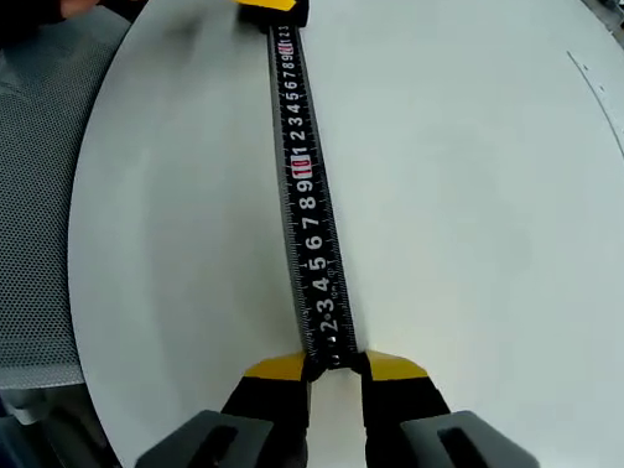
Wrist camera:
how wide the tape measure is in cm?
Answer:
2
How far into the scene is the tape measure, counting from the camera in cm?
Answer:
12
